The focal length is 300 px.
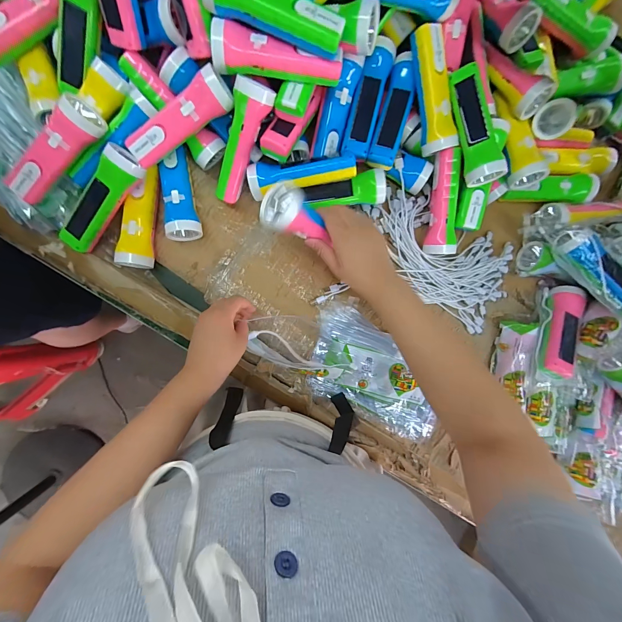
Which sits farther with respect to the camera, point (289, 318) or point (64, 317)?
point (64, 317)

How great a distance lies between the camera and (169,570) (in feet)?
0.490

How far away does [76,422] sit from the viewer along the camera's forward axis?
1.214 metres

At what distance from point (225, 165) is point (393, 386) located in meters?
0.448

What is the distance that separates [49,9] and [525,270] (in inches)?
32.21

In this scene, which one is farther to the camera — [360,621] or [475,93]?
[475,93]

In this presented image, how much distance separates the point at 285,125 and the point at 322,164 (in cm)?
7.5

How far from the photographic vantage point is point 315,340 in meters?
0.517

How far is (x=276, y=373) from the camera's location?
1.668 feet

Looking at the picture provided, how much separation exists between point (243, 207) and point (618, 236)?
661 millimetres

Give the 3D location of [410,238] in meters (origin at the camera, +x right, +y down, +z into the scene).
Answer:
(0.170, -0.125, 0.510)

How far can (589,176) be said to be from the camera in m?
0.535

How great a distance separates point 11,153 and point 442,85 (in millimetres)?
640

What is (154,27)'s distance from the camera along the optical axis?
1.307 feet

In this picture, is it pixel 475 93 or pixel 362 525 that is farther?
pixel 475 93

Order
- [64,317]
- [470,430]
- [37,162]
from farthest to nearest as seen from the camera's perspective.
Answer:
[64,317], [37,162], [470,430]

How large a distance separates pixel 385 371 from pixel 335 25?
0.481 metres

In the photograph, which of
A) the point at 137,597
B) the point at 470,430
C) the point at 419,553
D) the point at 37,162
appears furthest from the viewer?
the point at 37,162

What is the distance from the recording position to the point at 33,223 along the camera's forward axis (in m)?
0.416

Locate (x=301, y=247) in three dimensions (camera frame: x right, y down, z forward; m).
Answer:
(-0.016, -0.110, 0.513)

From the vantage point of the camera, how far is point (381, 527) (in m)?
0.184

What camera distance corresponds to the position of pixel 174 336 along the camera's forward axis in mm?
500

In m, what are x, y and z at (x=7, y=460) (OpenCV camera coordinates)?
(-1.219, 0.603, 1.197)
